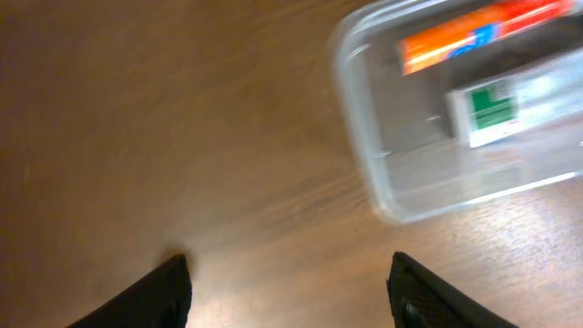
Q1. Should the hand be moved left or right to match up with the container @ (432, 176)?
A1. Right

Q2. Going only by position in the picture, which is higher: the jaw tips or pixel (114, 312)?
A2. The jaw tips

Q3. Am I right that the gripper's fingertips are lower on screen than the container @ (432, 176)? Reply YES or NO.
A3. YES

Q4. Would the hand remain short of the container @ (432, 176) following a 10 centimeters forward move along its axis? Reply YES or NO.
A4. YES

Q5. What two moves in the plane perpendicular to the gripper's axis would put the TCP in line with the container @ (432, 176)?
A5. 13.7 centimeters to the right / 6.5 centimeters down

